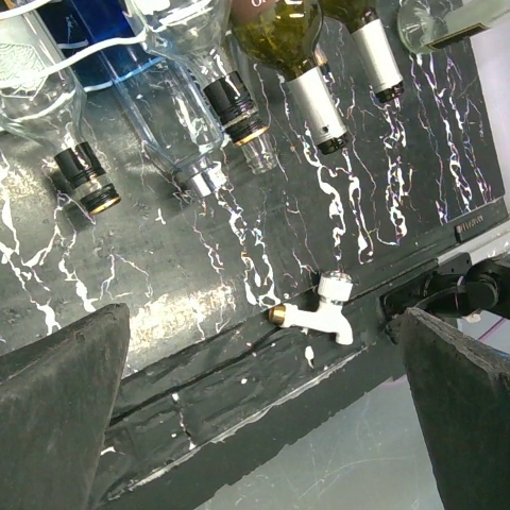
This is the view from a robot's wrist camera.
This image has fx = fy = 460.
How far apart are the fingertips and the black cap at pixel (336, 143), in centimetres? Number only.
Answer: 26.7
If I wanted my jaws lined up with the wine bottle at pixel (276, 29), how far would I slide sideways, in centimetres? Number only. Positive means left.
Answer: -0.7
How far ahead, along the approach direction, is the wine bottle at pixel (276, 29) from the gripper fingers, in centimetres? Number only.
Answer: 27.6
